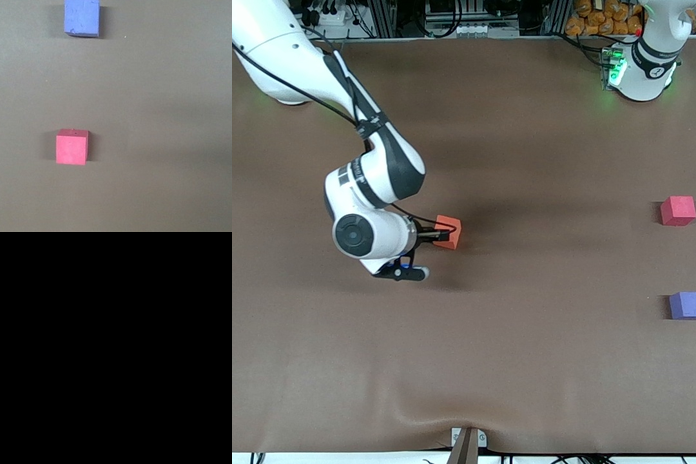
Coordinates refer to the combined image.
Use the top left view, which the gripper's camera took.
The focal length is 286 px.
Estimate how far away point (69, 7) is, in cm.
50.3
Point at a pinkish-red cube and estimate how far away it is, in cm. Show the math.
Location: (72, 147)
Edges: (56, 147), (87, 147)
Apparent size = 87 - 56 = 31 px
Physical size: about 6.4 cm
Depth = focal length * physical size / apparent size = 286 * 6.4 / 31 = 59.0 cm
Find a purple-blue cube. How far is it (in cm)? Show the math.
Location: (83, 17)
Edges: (64, 17), (99, 17)
Apparent size = 99 - 64 = 35 px
Physical size: about 6.3 cm
Depth = focal length * physical size / apparent size = 286 * 6.3 / 35 = 51.5 cm
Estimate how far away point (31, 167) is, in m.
0.649
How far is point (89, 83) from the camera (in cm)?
59.6
